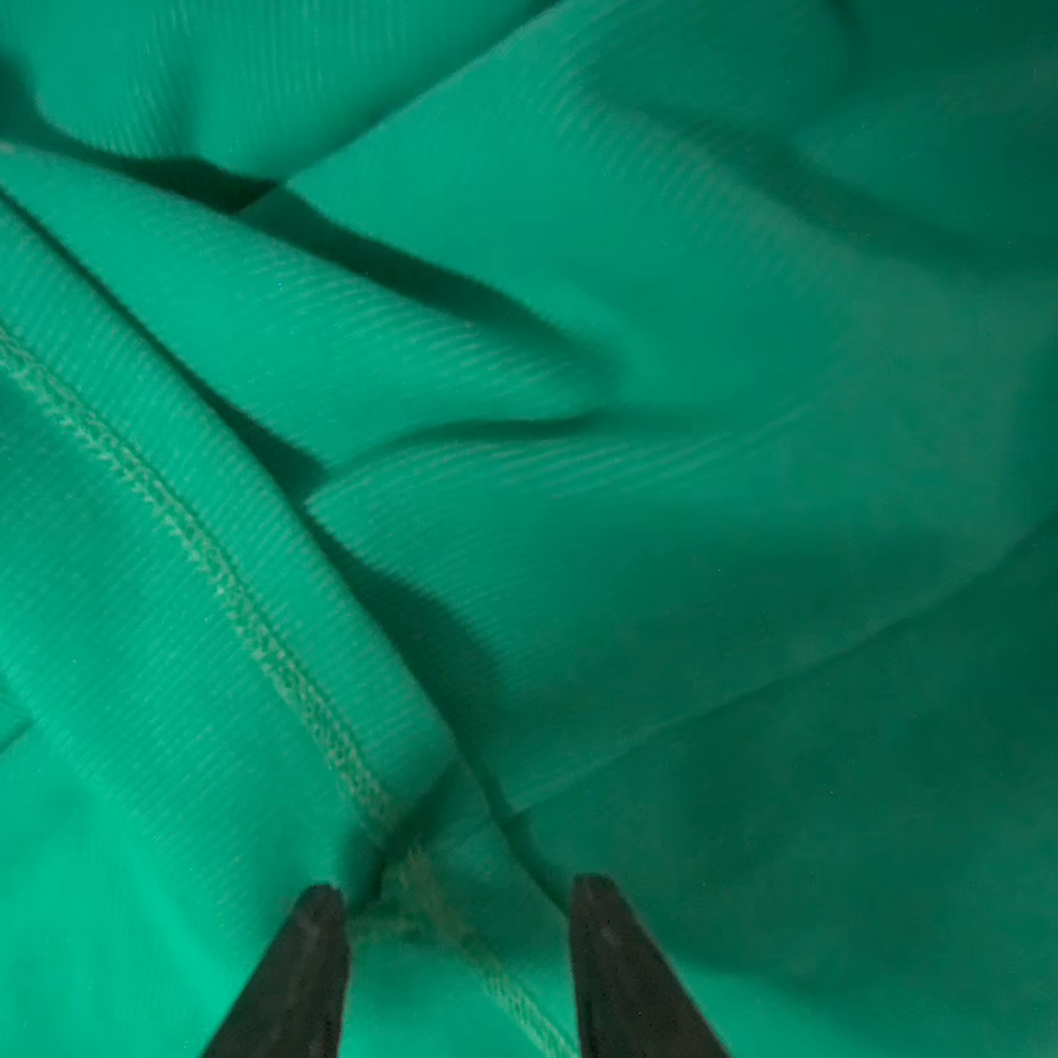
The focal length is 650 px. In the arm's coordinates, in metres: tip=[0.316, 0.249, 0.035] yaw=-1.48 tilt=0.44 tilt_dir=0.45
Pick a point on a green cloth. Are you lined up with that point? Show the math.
Green cloth: at (428, 451)
Where the gripper would land: (456, 908)
Error right in the picture ≈ -0.003 m
Error up in the picture ≈ 0.066 m
Picture right, in the arm's axes = (cos(yaw), sin(yaw)) = (cos(-1.48), sin(-1.48)) = (0.091, -0.996)
Picture up, in the arm's axes = (-sin(yaw), cos(yaw)) = (0.996, 0.091)
Move = error right × picture right + error up × picture up = -0.003 × (0.091, -0.996) + 0.066 × (0.996, 0.091) = (0.065, 0.009) m
Goal = tip + move = (0.316, 0.249) + (0.065, 0.009) = (0.381, 0.258) m
Length of the move = √(0.065² + 0.009²) = 0.066 m
Lined up (within 0.02 m)? 0.066 ≥ 0.02, so no
